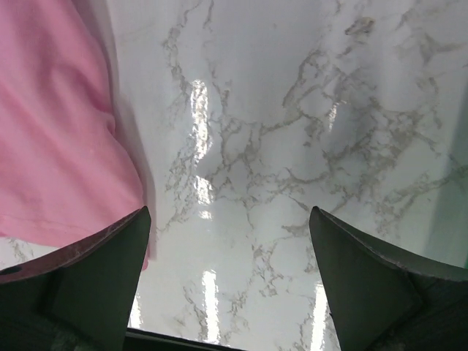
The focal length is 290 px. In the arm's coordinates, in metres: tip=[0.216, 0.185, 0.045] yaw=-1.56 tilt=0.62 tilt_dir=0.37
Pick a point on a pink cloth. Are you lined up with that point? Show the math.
Pink cloth: pixel (70, 182)
Going straight down, the gripper lands at: (243, 193)
Offset right in the picture ≈ -0.124 m
Offset up in the picture ≈ 0.001 m
Picture right, in the arm's axes = (cos(yaw), sin(yaw)) = (cos(-1.56), sin(-1.56)) = (0.011, -1.000)
Picture up, in the arm's axes = (-sin(yaw), cos(yaw)) = (1.000, 0.011)
Move = offset right * picture right + offset up * picture up = -0.124 * (0.011, -1.000) + 0.001 * (1.000, 0.011) = (0.000, 0.124) m
Goal = tip + move = (0.216, 0.185) + (0.000, 0.124) = (0.216, 0.309) m
Distance to move = sqrt(0.000^2 + 0.124^2) = 0.124 m
Lined up (within 0.02 m)? 0.124 >= 0.02, so no
